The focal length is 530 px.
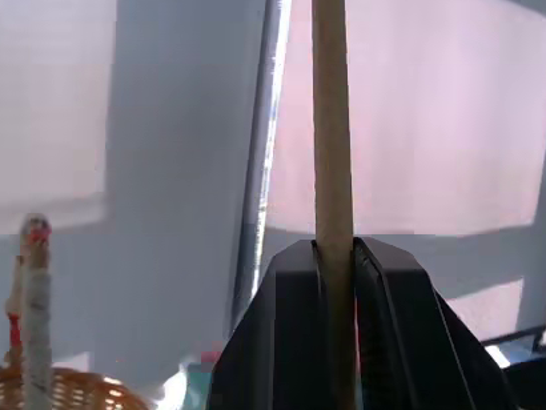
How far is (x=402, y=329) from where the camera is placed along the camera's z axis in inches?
2.63

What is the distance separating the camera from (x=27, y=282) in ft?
1.028

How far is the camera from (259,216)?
1013 mm

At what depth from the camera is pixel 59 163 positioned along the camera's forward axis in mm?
780

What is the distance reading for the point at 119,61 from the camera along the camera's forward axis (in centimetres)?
81.4

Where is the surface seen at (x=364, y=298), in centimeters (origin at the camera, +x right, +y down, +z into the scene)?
(1.4, 1.5, 8.1)

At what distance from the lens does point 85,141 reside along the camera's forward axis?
2.624 feet

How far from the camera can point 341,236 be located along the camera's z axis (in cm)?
9.3

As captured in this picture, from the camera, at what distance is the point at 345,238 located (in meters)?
0.093

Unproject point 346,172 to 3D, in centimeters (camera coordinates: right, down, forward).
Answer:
(1.3, -0.6, 9.6)

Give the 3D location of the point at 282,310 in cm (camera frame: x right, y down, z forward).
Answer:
(0.1, 1.4, 7.1)

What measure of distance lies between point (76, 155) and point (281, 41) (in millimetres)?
422

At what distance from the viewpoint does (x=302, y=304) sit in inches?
2.84

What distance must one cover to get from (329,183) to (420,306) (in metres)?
0.032

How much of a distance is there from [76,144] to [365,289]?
0.781 m
